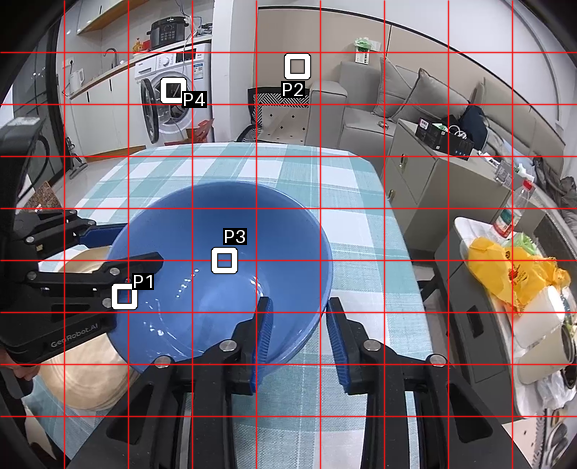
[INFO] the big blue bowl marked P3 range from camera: 20.6 cm
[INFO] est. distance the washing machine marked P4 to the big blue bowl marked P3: 154.9 cm
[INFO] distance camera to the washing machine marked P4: 101.1 cm
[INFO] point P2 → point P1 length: 192.5 cm
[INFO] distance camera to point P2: 132.3 cm
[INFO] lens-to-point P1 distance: 12.9 cm
